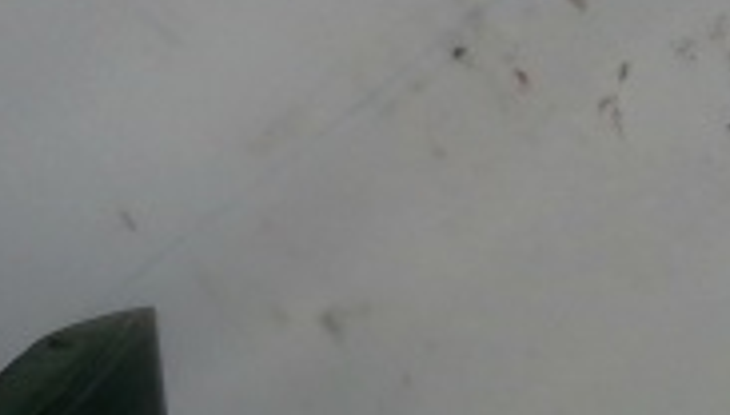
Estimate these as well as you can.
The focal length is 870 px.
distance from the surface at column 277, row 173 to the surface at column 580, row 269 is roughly 3 in
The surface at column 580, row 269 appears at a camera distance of 9 in.
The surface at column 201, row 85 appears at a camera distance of 9 in.
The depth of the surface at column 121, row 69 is 9 in.
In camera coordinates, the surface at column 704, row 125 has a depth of 9 in.
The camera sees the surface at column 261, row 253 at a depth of 9 in.
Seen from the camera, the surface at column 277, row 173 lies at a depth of 9 in.
